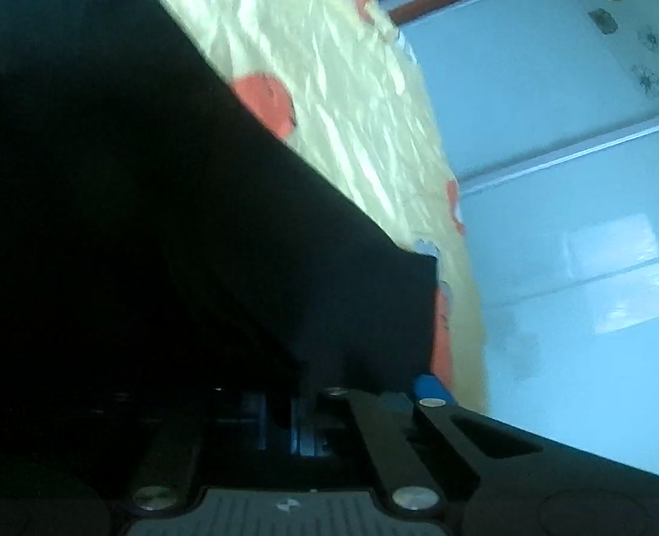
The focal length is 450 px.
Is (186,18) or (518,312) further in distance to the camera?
(518,312)

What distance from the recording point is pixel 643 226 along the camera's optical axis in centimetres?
74.7

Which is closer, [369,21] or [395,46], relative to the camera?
[369,21]

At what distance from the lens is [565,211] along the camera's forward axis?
0.856m

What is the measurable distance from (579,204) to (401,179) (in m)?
0.642

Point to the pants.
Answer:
(54, 163)

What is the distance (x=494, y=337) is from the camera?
0.845 m

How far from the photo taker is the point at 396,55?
1.812 ft

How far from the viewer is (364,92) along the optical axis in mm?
390

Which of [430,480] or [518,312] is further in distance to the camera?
[518,312]

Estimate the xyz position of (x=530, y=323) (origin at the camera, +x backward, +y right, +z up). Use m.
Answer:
(-0.817, 0.400, -0.109)

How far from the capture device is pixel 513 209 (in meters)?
0.924

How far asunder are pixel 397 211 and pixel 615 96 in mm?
920

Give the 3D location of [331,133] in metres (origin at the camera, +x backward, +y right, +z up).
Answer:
(-0.293, 0.002, 0.091)

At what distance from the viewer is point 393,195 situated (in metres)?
0.372

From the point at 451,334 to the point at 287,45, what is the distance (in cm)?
30.3

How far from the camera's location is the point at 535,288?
2.741ft

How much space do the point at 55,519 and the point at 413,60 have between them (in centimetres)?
74.0
